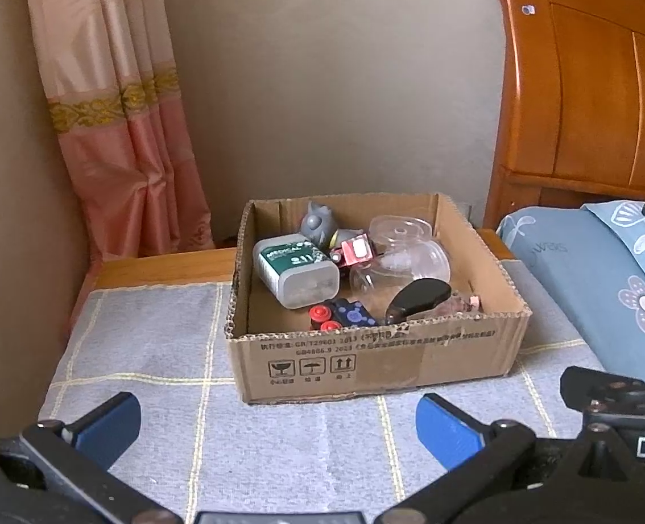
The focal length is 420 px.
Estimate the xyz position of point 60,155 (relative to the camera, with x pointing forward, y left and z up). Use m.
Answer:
(0.652, 0.473, 0.207)

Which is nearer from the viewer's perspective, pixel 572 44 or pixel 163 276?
pixel 163 276

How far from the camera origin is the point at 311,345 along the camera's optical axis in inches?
12.15

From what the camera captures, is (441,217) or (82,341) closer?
(82,341)

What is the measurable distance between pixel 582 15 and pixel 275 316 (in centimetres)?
93.7

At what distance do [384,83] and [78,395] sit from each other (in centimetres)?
88.5

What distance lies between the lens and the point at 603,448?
73mm

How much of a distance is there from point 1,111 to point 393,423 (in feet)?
2.195

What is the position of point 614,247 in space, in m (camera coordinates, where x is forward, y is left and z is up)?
(0.737, -0.617, 0.044)

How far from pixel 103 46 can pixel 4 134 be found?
0.670ft

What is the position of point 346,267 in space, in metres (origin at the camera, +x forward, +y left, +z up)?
(0.427, -0.024, -0.006)

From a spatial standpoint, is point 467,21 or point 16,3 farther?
point 467,21

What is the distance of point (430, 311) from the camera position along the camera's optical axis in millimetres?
349

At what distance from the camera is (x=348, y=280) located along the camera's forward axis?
0.465 metres

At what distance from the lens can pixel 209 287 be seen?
0.475 m

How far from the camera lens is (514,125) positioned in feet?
2.606

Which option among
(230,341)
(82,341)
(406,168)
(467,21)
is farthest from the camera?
(406,168)

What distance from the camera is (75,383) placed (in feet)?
1.129

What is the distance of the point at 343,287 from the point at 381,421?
0.164 metres

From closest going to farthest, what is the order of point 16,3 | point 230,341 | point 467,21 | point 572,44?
point 230,341, point 16,3, point 572,44, point 467,21

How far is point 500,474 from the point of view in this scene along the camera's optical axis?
7.2 cm

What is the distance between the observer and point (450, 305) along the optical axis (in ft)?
1.228

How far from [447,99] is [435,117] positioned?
56mm
